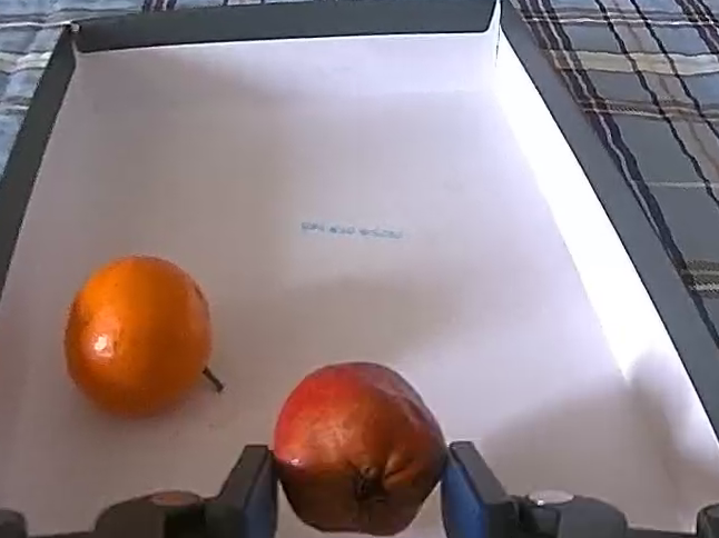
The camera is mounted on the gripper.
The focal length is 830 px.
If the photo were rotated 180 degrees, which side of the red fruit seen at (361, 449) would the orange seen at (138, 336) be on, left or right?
right
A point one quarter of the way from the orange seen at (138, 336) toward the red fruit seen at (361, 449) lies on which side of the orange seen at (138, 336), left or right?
right
